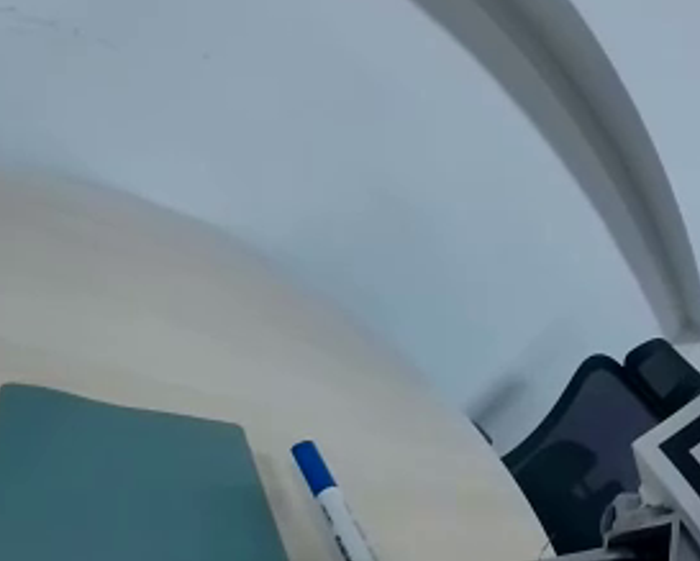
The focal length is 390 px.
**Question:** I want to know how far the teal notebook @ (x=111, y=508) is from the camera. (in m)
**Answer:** about 0.133 meters

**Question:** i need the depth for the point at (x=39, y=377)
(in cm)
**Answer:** about 18.7 centimeters

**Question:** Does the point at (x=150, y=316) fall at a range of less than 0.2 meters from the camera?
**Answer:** no

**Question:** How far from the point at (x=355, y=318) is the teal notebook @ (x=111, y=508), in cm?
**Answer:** about 63.9 centimeters

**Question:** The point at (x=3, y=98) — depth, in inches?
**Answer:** about 21.0 inches

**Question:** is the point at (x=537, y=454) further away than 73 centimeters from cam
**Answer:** yes

